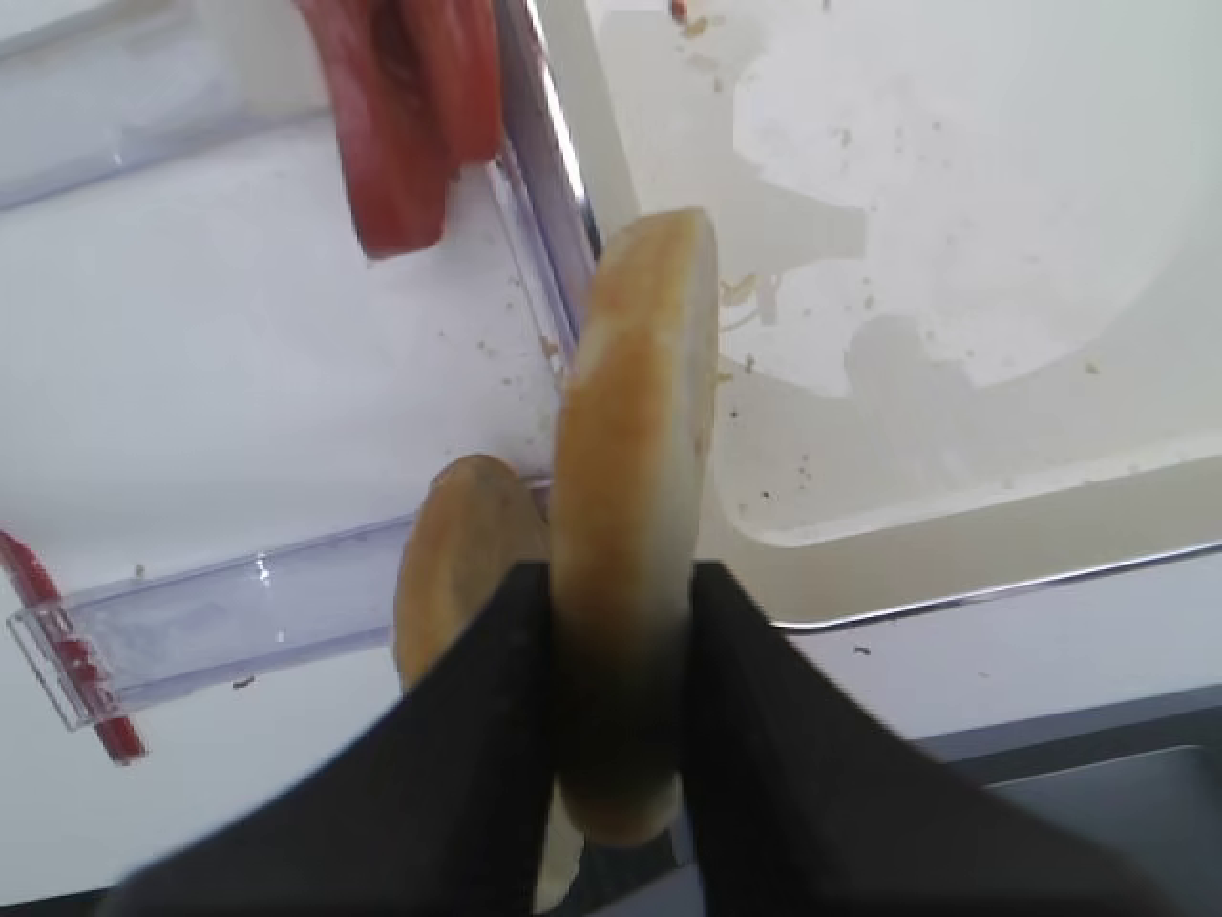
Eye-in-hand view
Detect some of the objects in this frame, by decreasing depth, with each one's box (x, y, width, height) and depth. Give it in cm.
- clear plastic container: [0, 0, 592, 728], 24.3 cm
- clear plastic container: [559, 0, 663, 621], 21.5 cm

